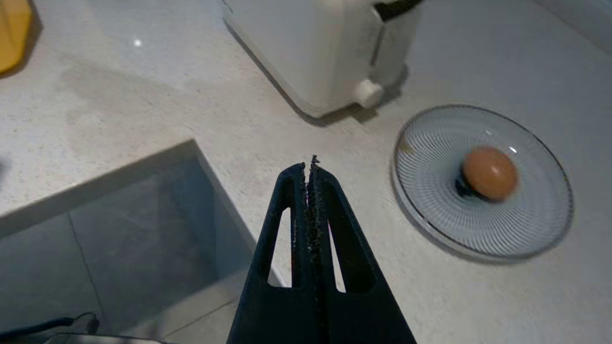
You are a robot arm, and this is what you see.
Q1. Would the egg make it through a 3 cm-wide passage? (yes/no)
A1. no

Q2. which one closer to camera, the white toaster or the egg?
A2. white toaster

